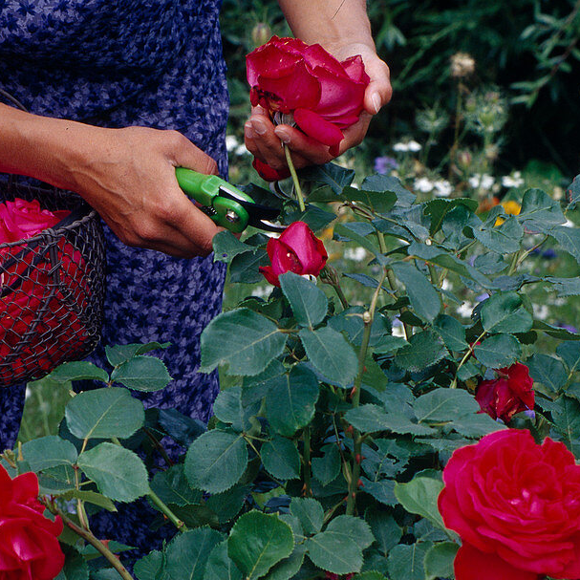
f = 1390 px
Input: The red rose at pixel (523, 513) nearer to the lens than the pruning shears?
Output: yes
Input: Tell me whether the surface at (43, 15) is closer to the camera than the surface at (574, 499).
Output: no
Input: Taking depth into account, what's the distance between the pruning shears at pixel (225, 203) and the surface at (43, 15)? Reply in plain English.
Output: That's roughly 0.22 meters.
Input: Let me know the depth of the surface at (135, 93). Reply in plain English.
Output: Estimated at 1.25 meters.
Input: Next, the distance between the red rose at pixel (523, 513) and the surface at (5, 2). Reply in plain English.
Output: Just about 0.60 meters.
